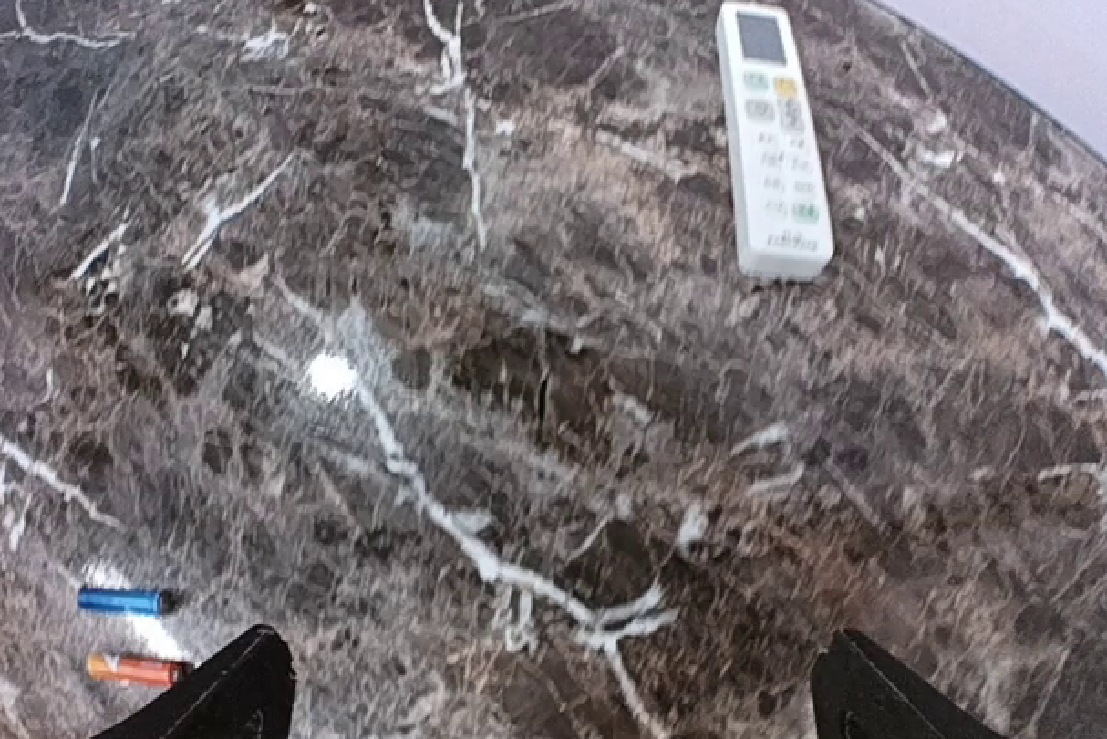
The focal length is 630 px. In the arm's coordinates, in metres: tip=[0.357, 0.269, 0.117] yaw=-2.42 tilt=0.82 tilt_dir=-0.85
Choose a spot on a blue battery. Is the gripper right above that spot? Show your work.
Blue battery: at (130, 601)
Spot straight below the gripper: (555, 630)
Offset right in the image: about -0.161 m
Offset up in the image: about -0.004 m
Image right, in the arm's axes = (cos(yaw), sin(yaw)) = (cos(-2.42), sin(-2.42)) = (-0.751, -0.661)
Image up, in the arm's axes = (-sin(yaw), cos(yaw)) = (0.661, -0.751)
Move = offset right * image right + offset up * image up = -0.161 * (-0.751, -0.661) + (-0.004) * (0.661, -0.751) = (0.118, 0.109) m
Target = tip + move = (0.357, 0.269) + (0.118, 0.109) = (0.475, 0.378) m
Length of the move = sqrt(0.118^2 + 0.109^2) = 0.161 m
Lined up (within 0.02 m)? 0.161 >= 0.02, so no
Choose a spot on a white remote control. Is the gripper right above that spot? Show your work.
White remote control: at (779, 188)
Spot straight below the gripper: (555, 630)
Offset right in the image: about 0.088 m
Offset up in the image: about 0.159 m
Image right, in the arm's axes = (cos(yaw), sin(yaw)) = (cos(-2.42), sin(-2.42)) = (-0.751, -0.661)
Image up, in the arm's axes = (-sin(yaw), cos(yaw)) = (0.661, -0.751)
Move = offset right * image right + offset up * image up = 0.088 * (-0.751, -0.661) + 0.159 * (0.661, -0.751) = (0.039, -0.178) m
Target = tip + move = (0.357, 0.269) + (0.039, -0.178) = (0.396, 0.091) m
Length of the move = sqrt(0.039^2 + (-0.178)^2) = 0.182 m
Lined up (within 0.02 m)? 0.182 >= 0.02, so no
